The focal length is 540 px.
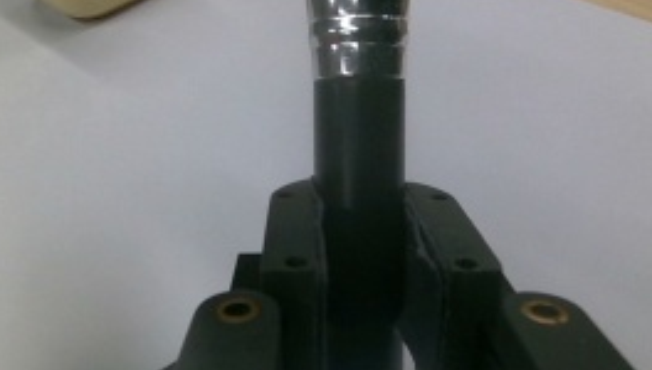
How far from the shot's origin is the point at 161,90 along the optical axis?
0.889 feet

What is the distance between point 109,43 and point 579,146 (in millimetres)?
251

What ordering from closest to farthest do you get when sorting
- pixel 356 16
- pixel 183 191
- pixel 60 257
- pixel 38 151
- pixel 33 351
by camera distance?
pixel 356 16 → pixel 33 351 → pixel 60 257 → pixel 183 191 → pixel 38 151

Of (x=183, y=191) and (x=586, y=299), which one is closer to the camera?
(x=586, y=299)

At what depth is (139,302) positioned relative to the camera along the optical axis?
18.6 centimetres

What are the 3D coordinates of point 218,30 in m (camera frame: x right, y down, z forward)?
(-0.062, -0.088, 0.307)

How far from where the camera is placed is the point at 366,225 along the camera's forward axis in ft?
0.268

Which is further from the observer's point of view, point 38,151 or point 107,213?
point 38,151

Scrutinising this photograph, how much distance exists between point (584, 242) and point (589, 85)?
9.5cm

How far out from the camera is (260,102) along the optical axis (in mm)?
259

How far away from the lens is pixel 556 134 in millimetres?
232

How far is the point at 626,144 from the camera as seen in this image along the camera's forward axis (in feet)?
0.739

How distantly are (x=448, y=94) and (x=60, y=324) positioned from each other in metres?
0.189

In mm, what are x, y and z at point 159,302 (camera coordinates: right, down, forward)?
(-58, 41, 186)

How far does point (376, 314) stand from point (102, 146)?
7.76 inches

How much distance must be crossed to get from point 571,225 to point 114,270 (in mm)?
169

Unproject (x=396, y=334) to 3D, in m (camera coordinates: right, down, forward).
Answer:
(0.012, 0.025, 0.088)

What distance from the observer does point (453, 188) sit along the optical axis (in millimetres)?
214

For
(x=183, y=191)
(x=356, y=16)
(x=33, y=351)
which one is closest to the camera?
(x=356, y=16)

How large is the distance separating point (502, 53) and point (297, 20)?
114 millimetres

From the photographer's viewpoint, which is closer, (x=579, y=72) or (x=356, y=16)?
(x=356, y=16)

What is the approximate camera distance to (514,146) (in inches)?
8.99

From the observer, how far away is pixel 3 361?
0.568ft
